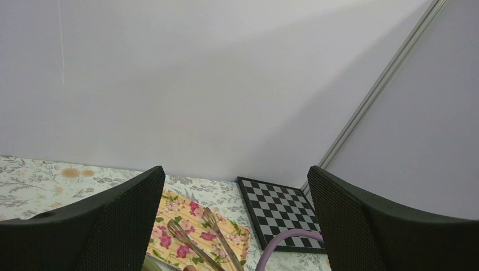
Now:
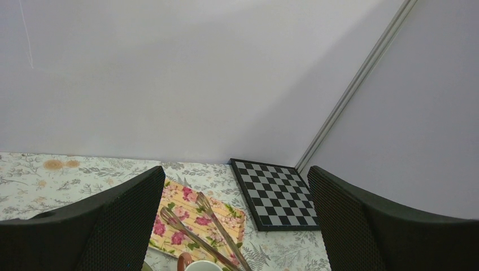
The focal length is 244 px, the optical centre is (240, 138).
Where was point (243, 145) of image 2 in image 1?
[251, 164]
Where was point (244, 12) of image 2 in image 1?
[257, 39]
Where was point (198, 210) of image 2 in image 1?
[204, 225]
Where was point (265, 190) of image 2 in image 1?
[270, 209]
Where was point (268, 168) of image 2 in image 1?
[274, 188]
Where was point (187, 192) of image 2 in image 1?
[194, 207]
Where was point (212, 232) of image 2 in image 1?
[216, 248]
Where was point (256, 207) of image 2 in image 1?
[260, 226]
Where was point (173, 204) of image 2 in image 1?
[180, 218]
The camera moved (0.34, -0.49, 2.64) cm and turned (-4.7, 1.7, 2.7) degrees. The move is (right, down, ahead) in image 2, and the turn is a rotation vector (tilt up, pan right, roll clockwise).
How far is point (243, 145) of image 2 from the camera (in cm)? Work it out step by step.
In image 1: (251, 164)
Lens distortion: small
Without the rotation = (251, 164) rotated by (4.7, -1.7, -2.7) degrees = (244, 144)
Disparity in x = 244 − 243 = 1 px, too small to triangulate
Depth by eye ≈ 90.1 cm
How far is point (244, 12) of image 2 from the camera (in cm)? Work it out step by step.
In image 1: (257, 39)
Lens distortion: small
Without the rotation = (257, 39) rotated by (4.7, -1.7, -2.7) degrees = (245, 14)
Disparity in y = 14 − 12 = 2 px, too small to triangulate
Depth by eye ≈ 60.7 cm
